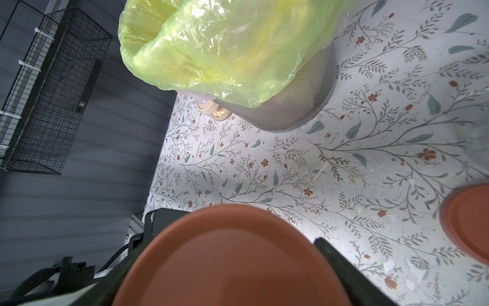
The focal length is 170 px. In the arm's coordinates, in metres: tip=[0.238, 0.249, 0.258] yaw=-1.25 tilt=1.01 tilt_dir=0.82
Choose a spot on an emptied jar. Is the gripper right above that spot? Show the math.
Emptied jar: pixel (209, 109)
Spot straight below the gripper: (330, 232)
Offset right in the image ~ -0.215 m
Offset up in the image ~ 0.261 m
Image right, in the arm's axes = (cos(yaw), sin(yaw)) = (cos(-1.25), sin(-1.25)) = (0.315, -0.949)
Image up, in the arm's axes = (-sin(yaw), cos(yaw)) = (0.949, 0.315)
Move = offset right * image right + offset up * image up = -0.215 * (0.315, -0.949) + 0.261 * (0.949, 0.315) = (0.180, 0.286) m
Goal = tip + move = (0.238, 0.249) + (0.180, 0.286) = (0.418, 0.535) m
Distance to move = sqrt(0.180**2 + 0.286**2) = 0.338 m
Lined up (within 0.02 m)? 0.338 >= 0.02, so no
